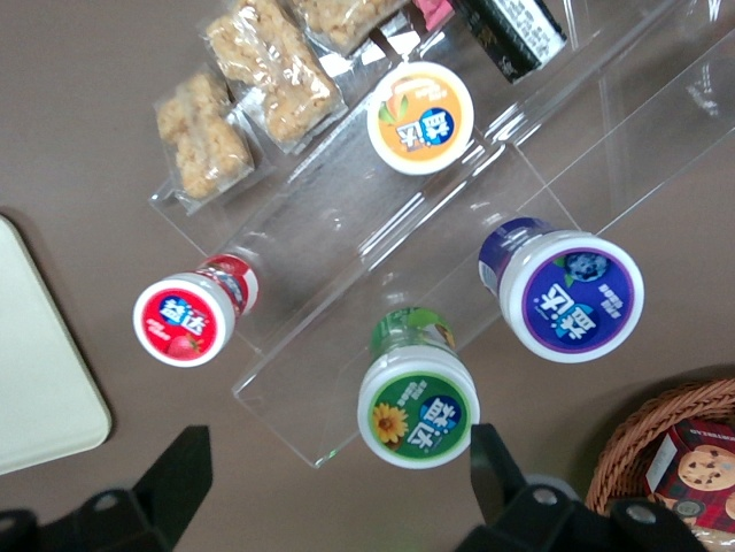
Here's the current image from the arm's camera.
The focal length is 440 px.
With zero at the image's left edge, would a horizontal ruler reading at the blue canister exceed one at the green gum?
yes
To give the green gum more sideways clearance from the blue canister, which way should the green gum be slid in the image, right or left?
left
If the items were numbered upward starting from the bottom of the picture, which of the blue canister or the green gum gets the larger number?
the blue canister
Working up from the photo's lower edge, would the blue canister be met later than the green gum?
yes
